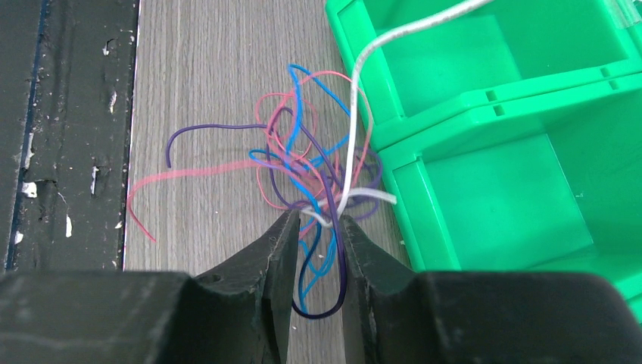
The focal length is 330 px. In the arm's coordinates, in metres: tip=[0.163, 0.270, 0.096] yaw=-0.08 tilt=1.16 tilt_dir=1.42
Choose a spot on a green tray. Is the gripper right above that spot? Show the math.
Green tray: pixel (525, 48)
Where the gripper would land: (297, 238)
Error right in the picture ≈ 0.190 m
Error up in the picture ≈ 0.165 m
Picture right, in the arm's axes = (cos(yaw), sin(yaw)) = (cos(-0.08), sin(-0.08)) = (0.997, -0.080)
Picture up, in the arm's axes = (-sin(yaw), cos(yaw)) = (0.080, 0.997)
Move = error right × picture right + error up × picture up = 0.190 × (0.997, -0.080) + 0.165 × (0.080, 0.997) = (0.203, 0.149) m
New position = tip + move = (0.163, 0.270) + (0.203, 0.149) = (0.366, 0.419) m
Distance to move = √(0.203² + 0.149²) = 0.252 m
Lined up (within 0.02 m)? 0.252 ≥ 0.02, so no
